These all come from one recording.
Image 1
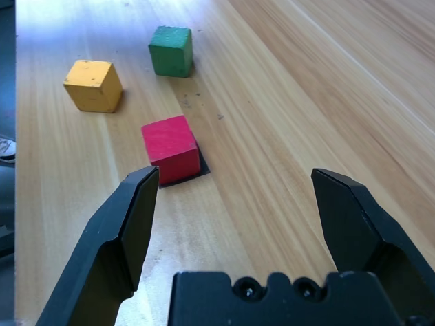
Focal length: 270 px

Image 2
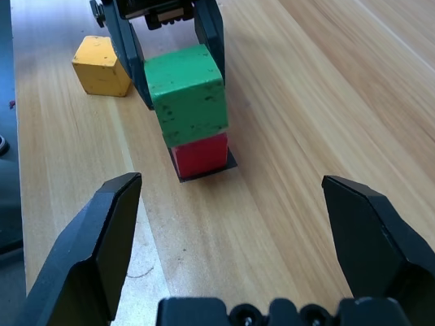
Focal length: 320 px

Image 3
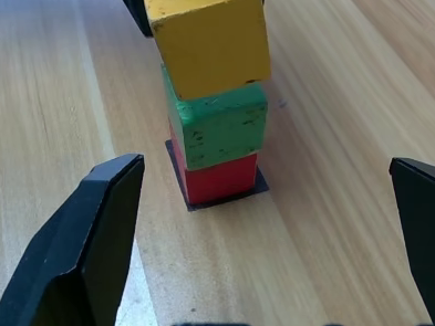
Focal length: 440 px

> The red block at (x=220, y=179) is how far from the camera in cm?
Roughly 24.0 centimeters from the viewpoint.
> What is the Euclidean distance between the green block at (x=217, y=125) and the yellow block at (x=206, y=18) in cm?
About 6.1 centimeters apart.
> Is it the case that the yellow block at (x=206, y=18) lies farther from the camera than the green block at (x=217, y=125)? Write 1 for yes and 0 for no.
0
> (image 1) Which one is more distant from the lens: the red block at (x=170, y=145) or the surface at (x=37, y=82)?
the surface at (x=37, y=82)
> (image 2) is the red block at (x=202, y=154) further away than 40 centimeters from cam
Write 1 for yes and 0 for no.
0
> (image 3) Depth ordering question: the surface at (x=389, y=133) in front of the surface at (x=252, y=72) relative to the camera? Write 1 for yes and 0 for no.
0
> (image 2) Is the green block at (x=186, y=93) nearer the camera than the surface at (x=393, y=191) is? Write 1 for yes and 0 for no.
1
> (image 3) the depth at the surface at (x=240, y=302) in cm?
Approximately 22.3 centimeters.
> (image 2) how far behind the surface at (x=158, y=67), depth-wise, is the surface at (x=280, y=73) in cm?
13.5 centimeters farther.
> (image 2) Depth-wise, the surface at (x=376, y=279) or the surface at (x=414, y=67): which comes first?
The surface at (x=376, y=279) is closest.
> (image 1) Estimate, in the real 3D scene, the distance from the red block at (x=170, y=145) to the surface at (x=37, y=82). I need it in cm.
Approximately 21.9 centimeters.
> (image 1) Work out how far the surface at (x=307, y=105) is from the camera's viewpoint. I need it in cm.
Close to 29.7 centimeters.
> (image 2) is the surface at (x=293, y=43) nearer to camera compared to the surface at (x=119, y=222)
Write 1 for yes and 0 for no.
0
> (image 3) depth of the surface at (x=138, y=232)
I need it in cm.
The depth is 24.5 centimeters.
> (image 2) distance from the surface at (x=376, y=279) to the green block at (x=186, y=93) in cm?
About 12.6 centimeters apart.
